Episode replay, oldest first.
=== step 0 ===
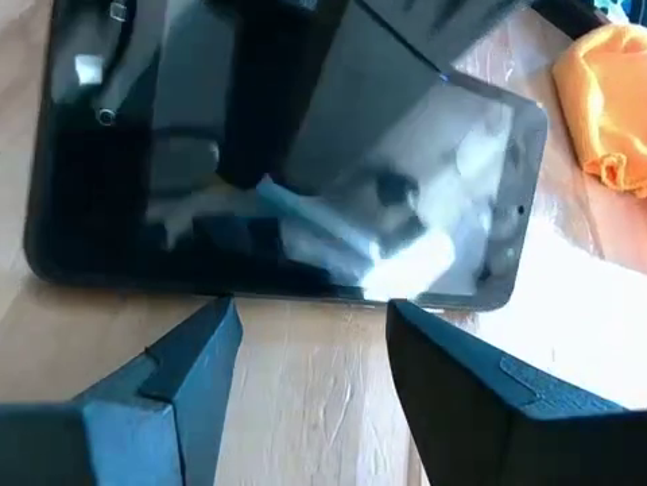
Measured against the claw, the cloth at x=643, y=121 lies right.
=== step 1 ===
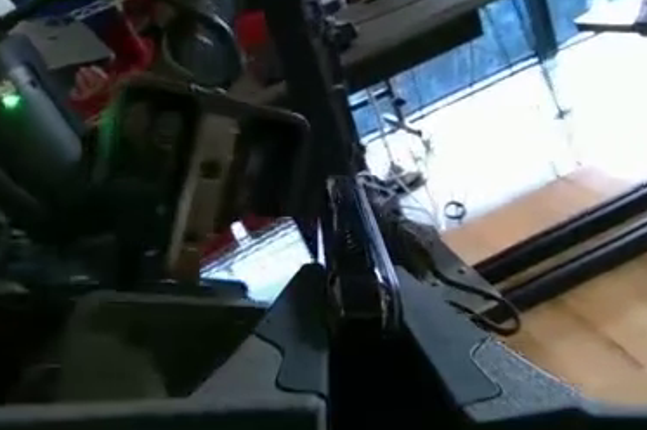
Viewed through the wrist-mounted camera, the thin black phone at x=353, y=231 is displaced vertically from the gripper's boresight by 0.019 m up.
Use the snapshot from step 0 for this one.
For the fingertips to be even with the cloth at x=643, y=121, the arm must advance 0.189 m.
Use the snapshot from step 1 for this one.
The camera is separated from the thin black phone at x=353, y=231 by 0.089 m.
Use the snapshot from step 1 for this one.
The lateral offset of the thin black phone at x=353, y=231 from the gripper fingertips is 0.004 m to the left.
